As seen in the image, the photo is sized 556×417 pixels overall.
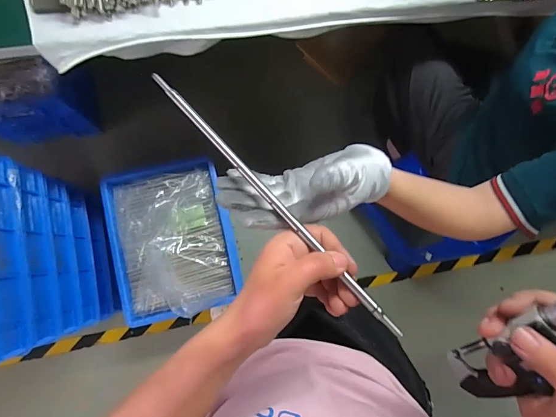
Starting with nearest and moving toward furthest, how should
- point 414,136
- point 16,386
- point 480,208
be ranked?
point 480,208, point 414,136, point 16,386

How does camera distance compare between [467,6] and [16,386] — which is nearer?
[467,6]

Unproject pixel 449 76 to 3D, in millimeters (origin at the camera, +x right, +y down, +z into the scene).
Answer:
(350, -268, 707)

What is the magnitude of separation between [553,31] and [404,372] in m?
0.532

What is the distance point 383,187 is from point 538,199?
23.9cm

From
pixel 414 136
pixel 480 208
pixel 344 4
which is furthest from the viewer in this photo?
pixel 414 136

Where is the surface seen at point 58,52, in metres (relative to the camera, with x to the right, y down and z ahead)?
(-0.333, -0.237, 0.533)

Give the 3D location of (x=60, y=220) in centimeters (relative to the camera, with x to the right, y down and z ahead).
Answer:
(-56.0, 3.2, 90.7)

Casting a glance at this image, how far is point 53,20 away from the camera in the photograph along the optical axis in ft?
1.728

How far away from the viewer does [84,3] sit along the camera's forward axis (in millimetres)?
516

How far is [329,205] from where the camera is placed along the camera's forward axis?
295 mm

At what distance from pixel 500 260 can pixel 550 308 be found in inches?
48.67

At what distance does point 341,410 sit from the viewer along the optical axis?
30.3cm

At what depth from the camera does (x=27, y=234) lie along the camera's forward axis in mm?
750

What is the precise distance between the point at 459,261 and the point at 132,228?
1129 mm

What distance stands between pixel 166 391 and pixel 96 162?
3.786 feet

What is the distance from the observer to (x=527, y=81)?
0.510 m

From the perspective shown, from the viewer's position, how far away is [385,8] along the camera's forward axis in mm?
581

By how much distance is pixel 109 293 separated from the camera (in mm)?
1078

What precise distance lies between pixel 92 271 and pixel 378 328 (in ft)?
2.819

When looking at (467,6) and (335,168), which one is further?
(467,6)

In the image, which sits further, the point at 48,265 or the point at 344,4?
the point at 48,265

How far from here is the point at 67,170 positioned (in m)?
1.202
